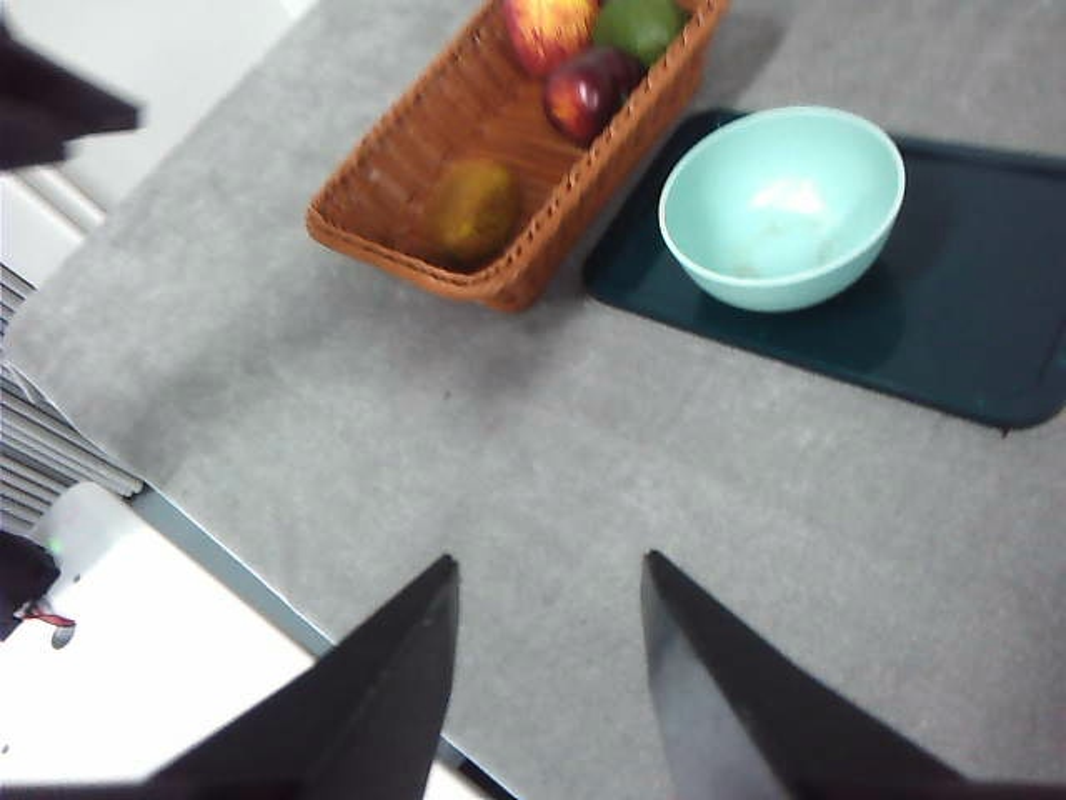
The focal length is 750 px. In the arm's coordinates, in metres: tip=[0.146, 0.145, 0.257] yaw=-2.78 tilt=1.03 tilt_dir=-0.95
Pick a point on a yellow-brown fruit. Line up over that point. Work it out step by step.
Yellow-brown fruit: pixel (470, 207)
Going straight down, the gripper lands at: (779, 786)
Gap right in the image ≈ -0.129 m
Gap up in the image ≈ 0.330 m
Image right, in the arm's axes = (cos(yaw), sin(yaw)) = (cos(-2.78), sin(-2.78)) = (-0.935, -0.354)
Image up, in the arm's axes = (-sin(yaw), cos(yaw)) = (0.354, -0.935)
Move = gap right × image right + gap up × image up = -0.129 × (-0.935, -0.354) + 0.330 × (0.354, -0.935) = (0.237, -0.263) m
Target = tip + move = (0.146, 0.145) + (0.237, -0.263) = (0.383, -0.118) m
Length of the move = √(0.237² + (-0.263)²) = 0.354 m
Already lined up (within 0.02 m)? 0.354 ≥ 0.02, so no
